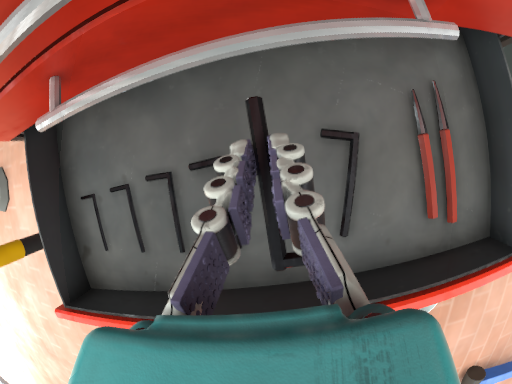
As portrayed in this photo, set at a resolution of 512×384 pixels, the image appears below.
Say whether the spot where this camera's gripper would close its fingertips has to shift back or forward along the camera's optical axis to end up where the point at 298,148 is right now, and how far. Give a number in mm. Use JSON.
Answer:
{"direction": "back", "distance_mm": 19}

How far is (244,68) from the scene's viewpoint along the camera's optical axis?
24.0 cm

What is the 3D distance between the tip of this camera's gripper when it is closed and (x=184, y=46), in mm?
108

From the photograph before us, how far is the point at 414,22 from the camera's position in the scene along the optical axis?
0.10 meters

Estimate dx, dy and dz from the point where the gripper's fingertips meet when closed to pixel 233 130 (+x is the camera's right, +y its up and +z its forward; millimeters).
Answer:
(-27, 47, 101)

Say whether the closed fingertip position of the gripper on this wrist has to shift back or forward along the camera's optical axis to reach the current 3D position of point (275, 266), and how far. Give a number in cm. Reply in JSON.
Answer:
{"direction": "forward", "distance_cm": 2.0}

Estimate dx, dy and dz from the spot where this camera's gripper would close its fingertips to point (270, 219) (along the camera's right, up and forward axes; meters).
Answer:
(0.006, -0.034, 0.016)

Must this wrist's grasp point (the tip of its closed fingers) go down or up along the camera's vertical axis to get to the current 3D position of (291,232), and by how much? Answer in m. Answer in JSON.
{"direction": "down", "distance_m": 0.032}

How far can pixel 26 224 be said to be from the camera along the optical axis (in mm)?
1001

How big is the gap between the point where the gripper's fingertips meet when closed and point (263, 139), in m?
0.02

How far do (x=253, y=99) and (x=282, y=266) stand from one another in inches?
4.49

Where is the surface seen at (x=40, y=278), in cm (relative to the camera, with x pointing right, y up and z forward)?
(-128.3, -51.5, 104.1)

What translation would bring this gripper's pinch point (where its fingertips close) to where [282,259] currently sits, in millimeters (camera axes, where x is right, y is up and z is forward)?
(15, -62, 18)

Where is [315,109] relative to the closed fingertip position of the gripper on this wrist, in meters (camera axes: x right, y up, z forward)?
(0.056, 0.066, 0.088)

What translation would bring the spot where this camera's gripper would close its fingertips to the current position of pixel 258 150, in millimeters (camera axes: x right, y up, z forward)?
(-2, 11, 11)

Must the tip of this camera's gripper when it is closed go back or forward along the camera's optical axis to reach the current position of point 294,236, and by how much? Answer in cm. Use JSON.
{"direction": "back", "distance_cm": 5.2}

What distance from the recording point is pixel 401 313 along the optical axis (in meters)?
0.04

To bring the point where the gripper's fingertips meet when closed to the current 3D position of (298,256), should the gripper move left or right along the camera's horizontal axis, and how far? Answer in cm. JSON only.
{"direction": "right", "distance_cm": 2.6}
